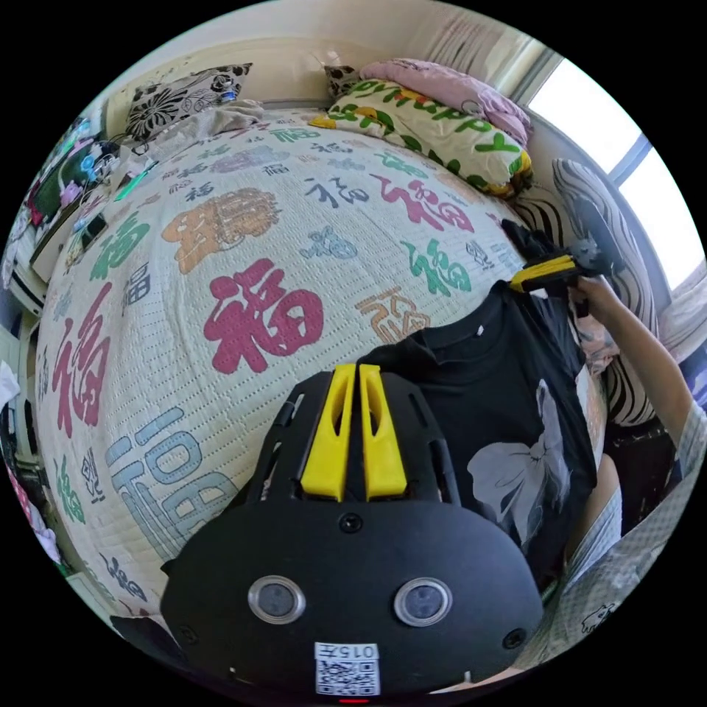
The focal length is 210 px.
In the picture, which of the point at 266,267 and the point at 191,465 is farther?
the point at 266,267

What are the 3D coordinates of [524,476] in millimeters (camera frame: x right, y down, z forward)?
(266, 184, 237)

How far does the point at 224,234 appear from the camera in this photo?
9.97 inches

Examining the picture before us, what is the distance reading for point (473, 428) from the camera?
236 millimetres

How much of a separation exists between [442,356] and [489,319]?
137 millimetres

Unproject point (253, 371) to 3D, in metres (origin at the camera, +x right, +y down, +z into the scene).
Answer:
(-0.112, 0.011, 0.207)

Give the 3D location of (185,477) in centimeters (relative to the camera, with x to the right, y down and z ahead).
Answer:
(-18.0, 12.2, 15.1)

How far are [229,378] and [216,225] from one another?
272 mm

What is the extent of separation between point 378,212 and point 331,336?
0.285 metres

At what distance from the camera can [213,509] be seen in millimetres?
149

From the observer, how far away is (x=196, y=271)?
8.83 inches

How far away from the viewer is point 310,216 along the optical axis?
0.978 feet

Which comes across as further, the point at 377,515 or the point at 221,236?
the point at 221,236

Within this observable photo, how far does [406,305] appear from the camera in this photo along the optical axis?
277 millimetres

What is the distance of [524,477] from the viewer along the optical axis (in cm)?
23.6

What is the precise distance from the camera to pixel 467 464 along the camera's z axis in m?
0.224

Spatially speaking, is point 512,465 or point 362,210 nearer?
point 512,465

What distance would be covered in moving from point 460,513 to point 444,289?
0.320 m

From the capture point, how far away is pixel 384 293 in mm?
275

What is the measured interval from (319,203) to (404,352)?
1.044 feet

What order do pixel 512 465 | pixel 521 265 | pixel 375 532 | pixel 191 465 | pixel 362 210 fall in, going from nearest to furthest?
pixel 375 532 → pixel 191 465 → pixel 512 465 → pixel 362 210 → pixel 521 265

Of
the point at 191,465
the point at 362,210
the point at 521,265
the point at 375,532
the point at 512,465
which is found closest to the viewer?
the point at 375,532

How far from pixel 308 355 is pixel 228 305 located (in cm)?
12.1
